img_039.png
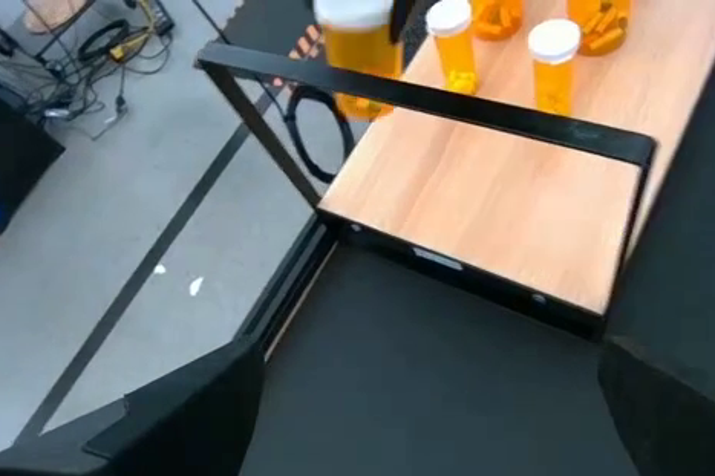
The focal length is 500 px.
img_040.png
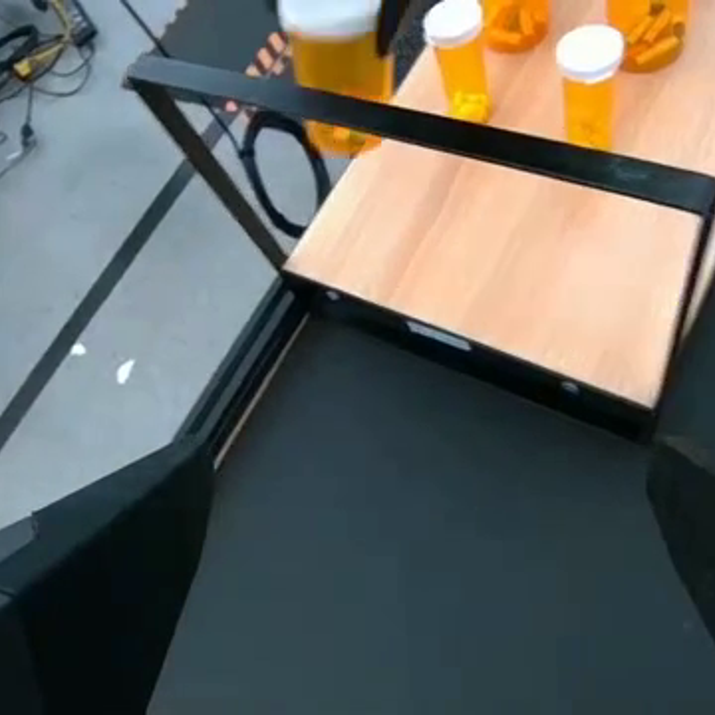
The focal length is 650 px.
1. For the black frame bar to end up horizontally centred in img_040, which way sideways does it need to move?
right
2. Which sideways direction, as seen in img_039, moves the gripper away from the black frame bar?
right
